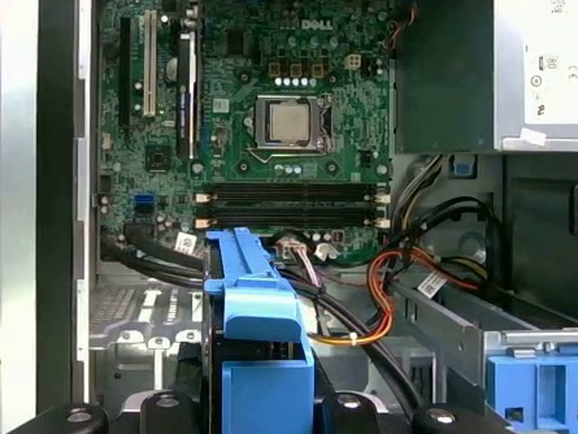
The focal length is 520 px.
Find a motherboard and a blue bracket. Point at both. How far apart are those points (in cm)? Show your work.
Motherboard: at (246, 99), depth ≈ 43.2 cm
Blue bracket: at (572, 391), depth ≈ 28.7 cm
Difference across the image ≈ 25.4 cm
Depth difference = 43.2 - 28.7 = 14.5 cm
Total distance = √(difference across the image² + depth difference²) = √(25.4² + 14.5²) = 29.2 cm
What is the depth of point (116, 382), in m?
0.438
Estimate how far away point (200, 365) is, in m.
0.138
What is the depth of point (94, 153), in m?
0.411
